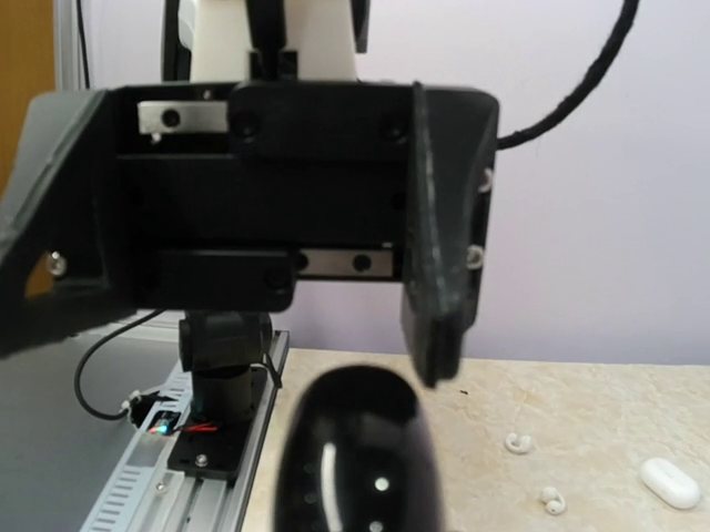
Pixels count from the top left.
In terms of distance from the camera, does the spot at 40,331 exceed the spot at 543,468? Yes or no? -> No.
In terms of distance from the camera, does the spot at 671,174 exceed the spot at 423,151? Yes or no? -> Yes.
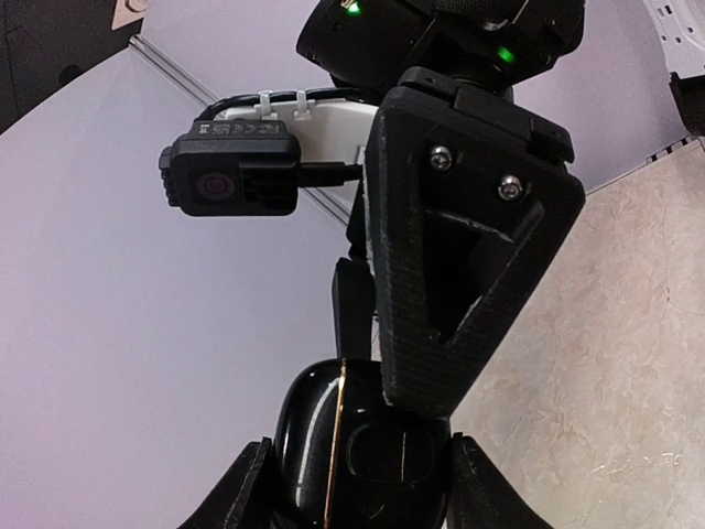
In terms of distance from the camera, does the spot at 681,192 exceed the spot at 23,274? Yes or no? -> No.
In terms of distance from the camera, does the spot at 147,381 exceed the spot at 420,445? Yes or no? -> Yes.
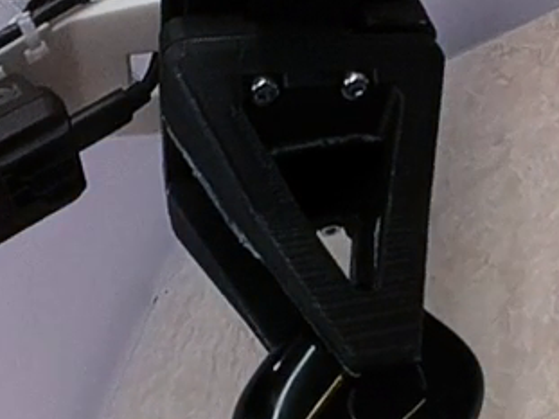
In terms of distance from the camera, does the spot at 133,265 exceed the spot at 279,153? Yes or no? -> Yes.
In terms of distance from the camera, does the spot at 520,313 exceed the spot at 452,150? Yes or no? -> No.
